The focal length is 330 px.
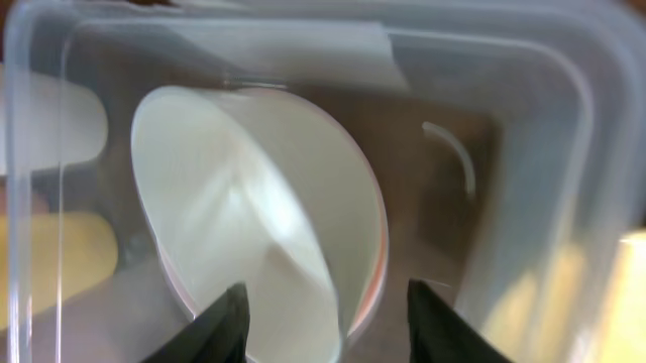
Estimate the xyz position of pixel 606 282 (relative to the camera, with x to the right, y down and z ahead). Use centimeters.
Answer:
(12.1, 4.3, 13.7)

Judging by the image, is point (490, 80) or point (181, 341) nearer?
point (181, 341)

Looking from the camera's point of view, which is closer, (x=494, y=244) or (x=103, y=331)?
(x=494, y=244)

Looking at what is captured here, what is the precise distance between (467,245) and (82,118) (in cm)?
26.7

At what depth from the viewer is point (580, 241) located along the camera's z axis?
0.139 metres

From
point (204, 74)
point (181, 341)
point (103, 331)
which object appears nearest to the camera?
point (181, 341)

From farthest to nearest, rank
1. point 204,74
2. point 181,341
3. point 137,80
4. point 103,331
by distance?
1. point 103,331
2. point 137,80
3. point 204,74
4. point 181,341

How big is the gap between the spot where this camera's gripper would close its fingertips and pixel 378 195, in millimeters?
85

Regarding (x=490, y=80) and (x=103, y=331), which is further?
(x=103, y=331)

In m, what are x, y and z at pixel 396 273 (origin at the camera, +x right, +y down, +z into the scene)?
(0.040, 0.049, 0.173)

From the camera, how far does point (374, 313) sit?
179 millimetres

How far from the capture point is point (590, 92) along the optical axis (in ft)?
0.438

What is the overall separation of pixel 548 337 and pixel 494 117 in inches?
4.05

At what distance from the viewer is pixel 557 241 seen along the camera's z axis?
0.468 ft

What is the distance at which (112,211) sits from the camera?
257 mm

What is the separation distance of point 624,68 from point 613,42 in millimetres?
11

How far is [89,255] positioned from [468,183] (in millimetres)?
266

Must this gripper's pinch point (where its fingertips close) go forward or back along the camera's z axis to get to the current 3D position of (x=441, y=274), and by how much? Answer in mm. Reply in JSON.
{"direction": "forward", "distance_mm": 68}

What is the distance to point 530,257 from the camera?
0.147 metres

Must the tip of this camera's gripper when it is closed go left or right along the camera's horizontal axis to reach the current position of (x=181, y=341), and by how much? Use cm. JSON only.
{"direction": "left", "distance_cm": 2.7}

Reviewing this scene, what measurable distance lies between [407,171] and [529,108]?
60mm

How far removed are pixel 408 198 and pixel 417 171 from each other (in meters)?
0.014

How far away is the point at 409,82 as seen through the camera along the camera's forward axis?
159 mm

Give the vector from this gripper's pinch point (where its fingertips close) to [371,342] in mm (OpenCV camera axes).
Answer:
(29, 55, 86)

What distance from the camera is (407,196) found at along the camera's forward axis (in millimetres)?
166

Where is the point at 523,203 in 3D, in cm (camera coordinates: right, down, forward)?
(9.2, 1.0, 14.7)

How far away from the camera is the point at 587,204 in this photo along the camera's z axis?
137mm
